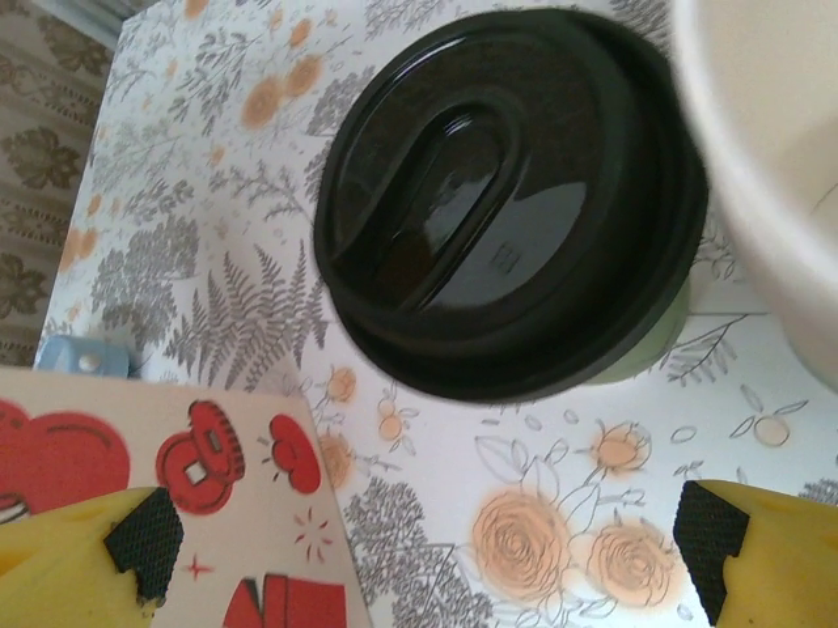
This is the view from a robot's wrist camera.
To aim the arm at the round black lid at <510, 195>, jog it two centimetres to the right and five centimetres up.
